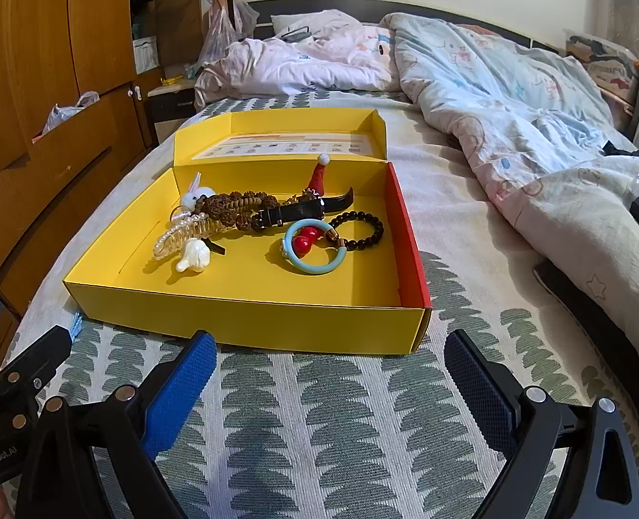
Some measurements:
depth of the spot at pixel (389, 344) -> 20.1cm
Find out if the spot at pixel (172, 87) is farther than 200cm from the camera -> No
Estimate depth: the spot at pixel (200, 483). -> 15.2cm
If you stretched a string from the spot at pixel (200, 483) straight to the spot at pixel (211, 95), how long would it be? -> 109.4cm
